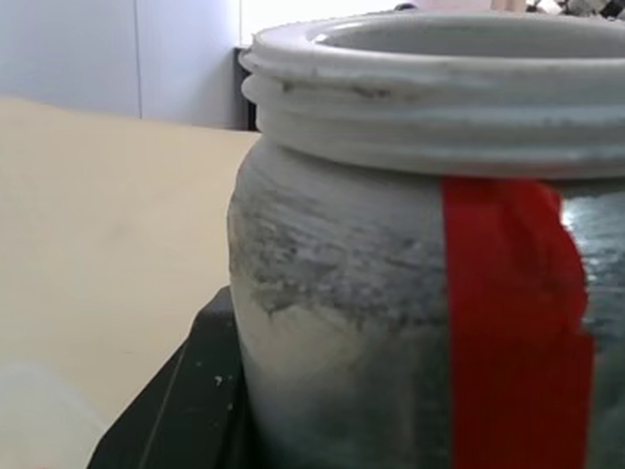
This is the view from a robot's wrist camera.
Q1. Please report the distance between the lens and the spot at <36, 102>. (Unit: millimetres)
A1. 863 millimetres

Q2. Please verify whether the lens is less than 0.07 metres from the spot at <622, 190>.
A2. Yes

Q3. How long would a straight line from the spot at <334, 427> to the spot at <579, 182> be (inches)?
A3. 1 inch

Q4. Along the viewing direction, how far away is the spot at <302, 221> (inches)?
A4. 2 inches

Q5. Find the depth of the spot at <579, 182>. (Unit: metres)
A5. 0.06 metres

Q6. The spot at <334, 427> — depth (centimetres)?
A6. 6 centimetres

